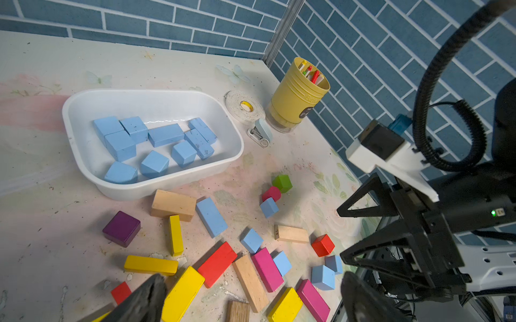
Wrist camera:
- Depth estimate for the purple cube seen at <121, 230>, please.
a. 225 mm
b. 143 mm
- a
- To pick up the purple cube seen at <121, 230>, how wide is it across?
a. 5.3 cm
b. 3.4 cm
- b
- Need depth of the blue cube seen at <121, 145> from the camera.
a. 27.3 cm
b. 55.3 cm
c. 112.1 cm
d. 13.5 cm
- a
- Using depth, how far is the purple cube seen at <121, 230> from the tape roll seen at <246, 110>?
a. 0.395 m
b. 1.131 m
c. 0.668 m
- a
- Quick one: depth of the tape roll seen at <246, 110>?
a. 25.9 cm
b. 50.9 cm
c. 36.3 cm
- b
